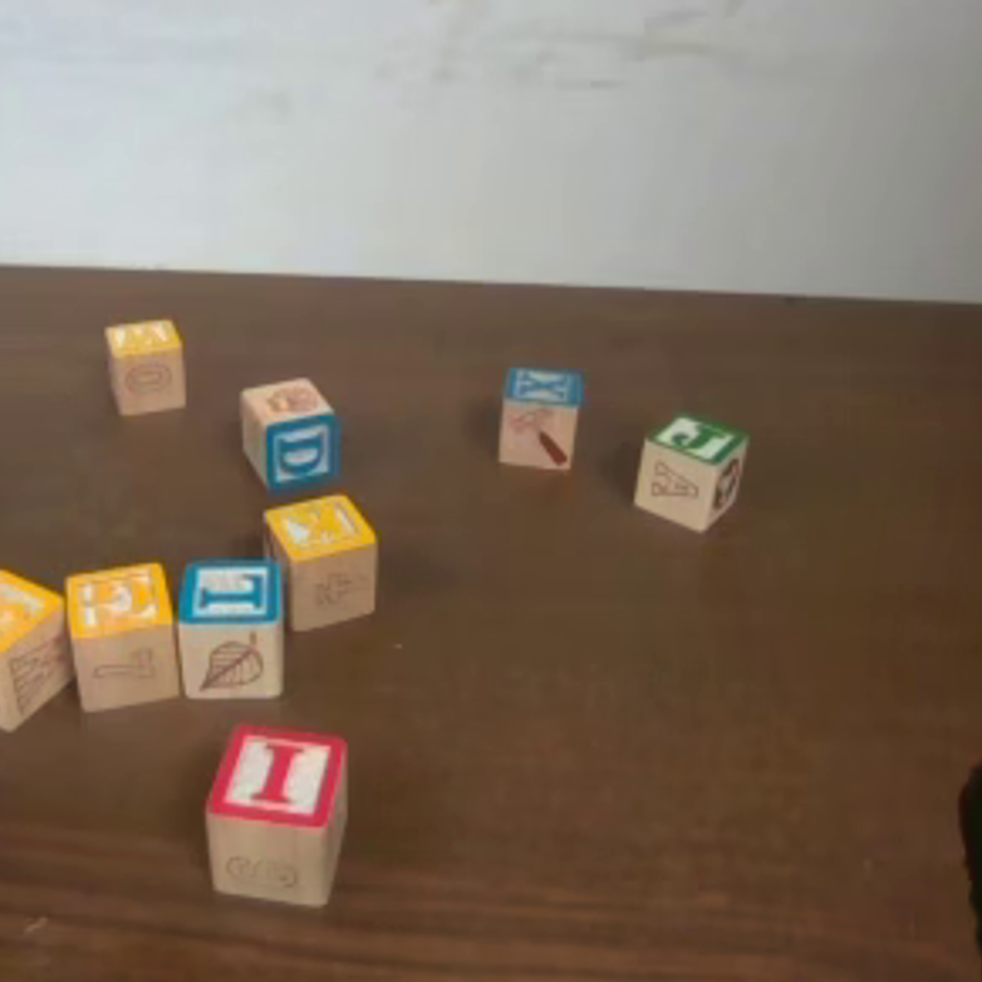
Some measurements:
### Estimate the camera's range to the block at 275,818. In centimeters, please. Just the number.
26.6

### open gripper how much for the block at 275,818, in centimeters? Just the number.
3.3

